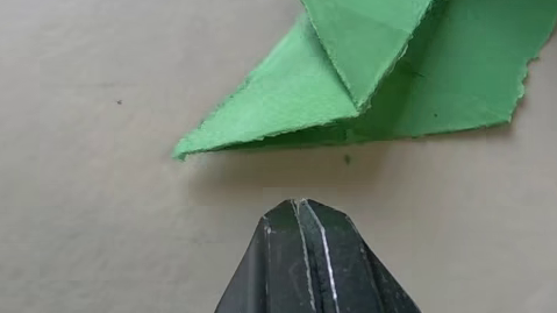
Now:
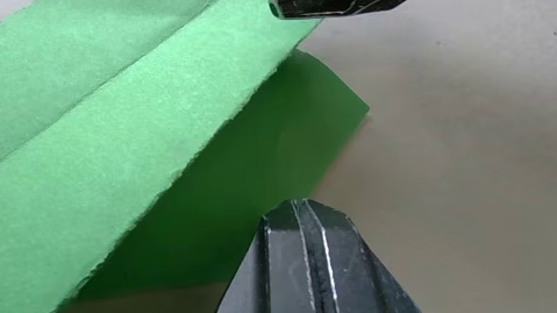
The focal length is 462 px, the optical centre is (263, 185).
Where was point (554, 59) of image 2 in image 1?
out of view
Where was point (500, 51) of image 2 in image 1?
out of view
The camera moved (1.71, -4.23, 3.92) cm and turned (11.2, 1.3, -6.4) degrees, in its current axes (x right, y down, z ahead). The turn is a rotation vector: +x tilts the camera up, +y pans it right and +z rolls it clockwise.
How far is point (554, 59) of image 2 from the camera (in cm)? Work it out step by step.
Same point in image 1: out of view, so can't triangulate
Depth by eye ≈ 19.3 cm
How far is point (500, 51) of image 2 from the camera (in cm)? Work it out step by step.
Same point in image 1: out of view, so can't triangulate
Depth by eye ≈ 18.9 cm
